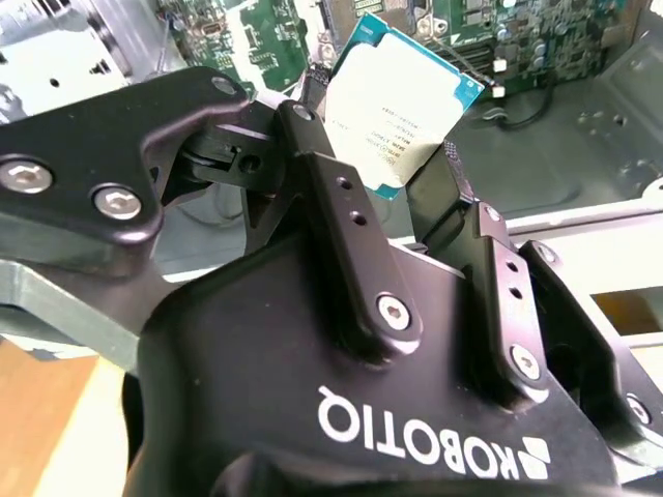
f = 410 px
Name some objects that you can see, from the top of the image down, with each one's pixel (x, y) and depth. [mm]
- green circuit board: [258, 44]; 303 mm
- green circuit board: [517, 45]; 295 mm
- black cable: [501, 122]; 308 mm

